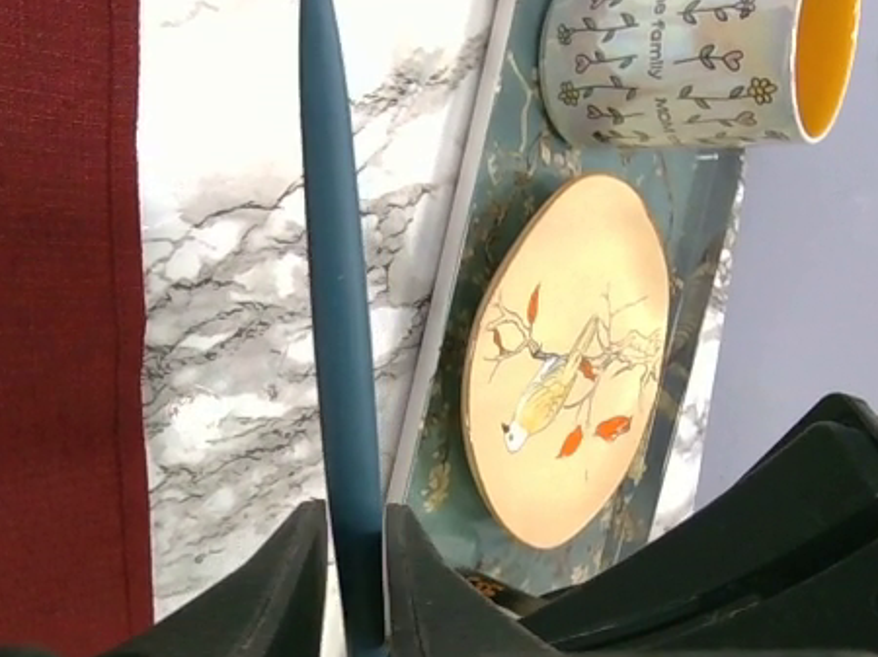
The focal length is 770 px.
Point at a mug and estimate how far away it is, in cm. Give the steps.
Position in the image: (687, 47)
Endpoints: (541, 48), (853, 48)
Apparent size = 853 - 541 = 312 px
Actual size ~ 14.0 cm
Depth = focal length * actual size / apparent size = 770 * 14.0 / 312 = 34.6 cm
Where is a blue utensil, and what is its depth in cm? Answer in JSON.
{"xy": [332, 203], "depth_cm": 11.0}
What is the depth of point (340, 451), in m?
0.118
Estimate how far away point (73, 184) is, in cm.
22.5
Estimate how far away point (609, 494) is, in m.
0.480
